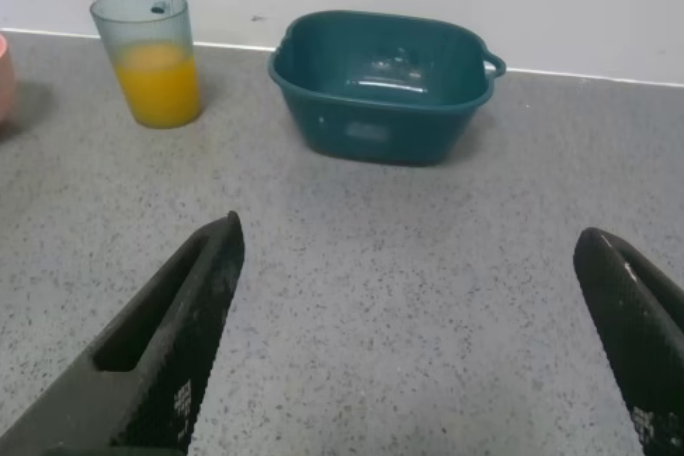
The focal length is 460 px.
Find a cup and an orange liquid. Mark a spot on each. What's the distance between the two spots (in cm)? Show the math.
Cup: at (143, 25), depth ≈ 40.5 cm
Orange liquid: at (153, 65), depth ≈ 42.7 cm
Gap across the image ≈ 2.6 cm
Depth gap = 42.7 - 40.5 = 2.2 cm
Distance = √(gap across the image² + depth gap²) = √(2.6² + 2.2²) = 3.4 cm
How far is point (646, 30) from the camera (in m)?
0.59
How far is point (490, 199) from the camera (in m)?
0.43
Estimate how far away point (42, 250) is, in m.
0.35
